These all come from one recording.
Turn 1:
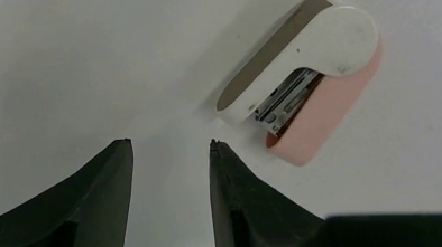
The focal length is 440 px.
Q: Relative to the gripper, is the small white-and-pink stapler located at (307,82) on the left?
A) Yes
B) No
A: B
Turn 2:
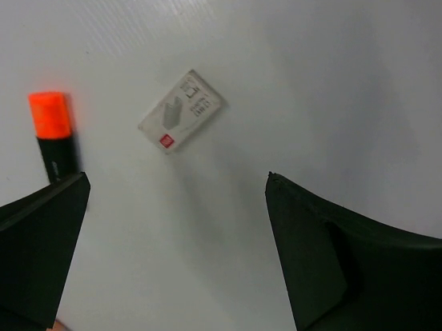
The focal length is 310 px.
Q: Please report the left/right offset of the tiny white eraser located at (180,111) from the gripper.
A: right: 0.2 centimetres
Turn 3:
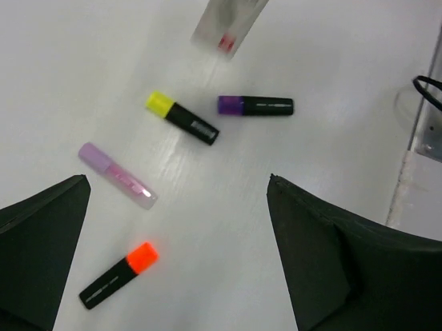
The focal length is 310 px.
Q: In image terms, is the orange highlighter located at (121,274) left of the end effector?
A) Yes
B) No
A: A
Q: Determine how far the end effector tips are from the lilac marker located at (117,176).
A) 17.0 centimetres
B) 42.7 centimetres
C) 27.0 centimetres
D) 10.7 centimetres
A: C
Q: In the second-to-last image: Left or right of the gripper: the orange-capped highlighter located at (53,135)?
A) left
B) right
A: A
